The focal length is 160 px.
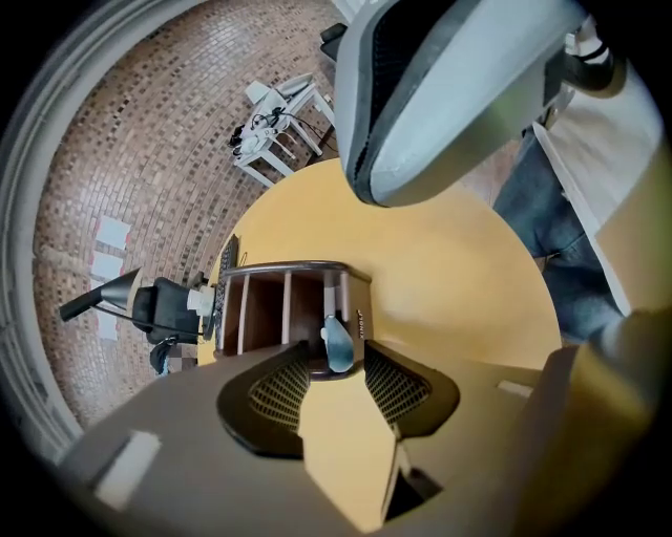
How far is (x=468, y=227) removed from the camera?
0.147 m

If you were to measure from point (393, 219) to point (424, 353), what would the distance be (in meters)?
0.170

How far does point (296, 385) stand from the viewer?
0.076m

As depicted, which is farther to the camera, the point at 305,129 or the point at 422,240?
the point at 305,129

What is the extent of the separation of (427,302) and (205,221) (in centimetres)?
174.3

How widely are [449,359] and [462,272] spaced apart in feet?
0.302

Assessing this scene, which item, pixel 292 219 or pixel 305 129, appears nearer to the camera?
pixel 292 219

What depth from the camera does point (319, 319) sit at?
0.177 meters

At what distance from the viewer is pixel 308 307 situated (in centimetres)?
16.5

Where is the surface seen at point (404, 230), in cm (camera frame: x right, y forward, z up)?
(9.1, 19.3, 4.5)

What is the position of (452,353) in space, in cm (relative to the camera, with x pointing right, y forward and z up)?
(11.9, 12.6, -9.0)

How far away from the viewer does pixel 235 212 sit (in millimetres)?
1407

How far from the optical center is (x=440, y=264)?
0.158 meters

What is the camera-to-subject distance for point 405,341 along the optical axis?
0.513 ft

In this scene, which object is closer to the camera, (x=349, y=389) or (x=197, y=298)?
(x=349, y=389)

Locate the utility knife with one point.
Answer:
(336,344)

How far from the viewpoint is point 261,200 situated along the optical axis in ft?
1.580

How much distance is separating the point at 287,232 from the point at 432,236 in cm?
28.0
